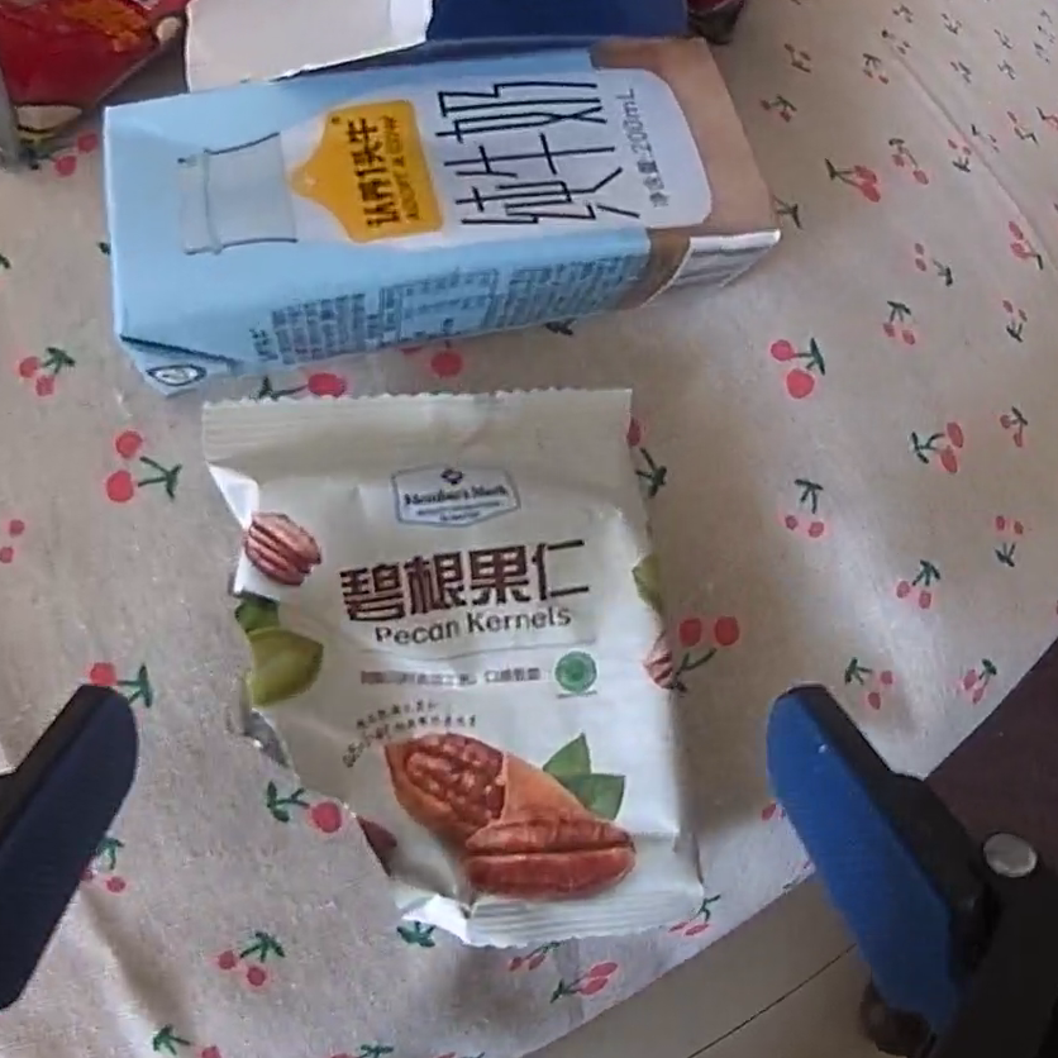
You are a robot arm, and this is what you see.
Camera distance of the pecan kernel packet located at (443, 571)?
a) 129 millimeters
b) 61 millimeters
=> a) 129 millimeters
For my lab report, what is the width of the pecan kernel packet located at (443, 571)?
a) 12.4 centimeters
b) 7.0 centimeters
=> b) 7.0 centimeters
